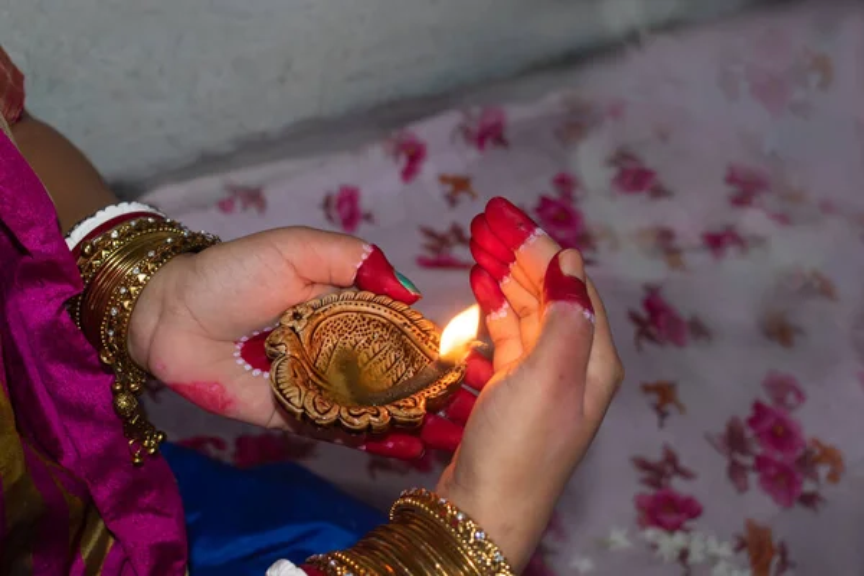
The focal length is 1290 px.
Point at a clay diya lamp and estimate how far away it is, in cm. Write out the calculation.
Position in the image: (366, 362)
Edge pixels: (272, 363), (464, 357)
Apparent span = √((464 − 272)² + (363 − 357)²) = 192 px
Actual span ≈ 8.5 cm
Distance from the camera = focal length × actual span / apparent span = 1290 × 8.5 / 192 = 57.1 cm
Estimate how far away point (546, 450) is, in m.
0.512
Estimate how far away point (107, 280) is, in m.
0.586
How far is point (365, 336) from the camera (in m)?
0.579
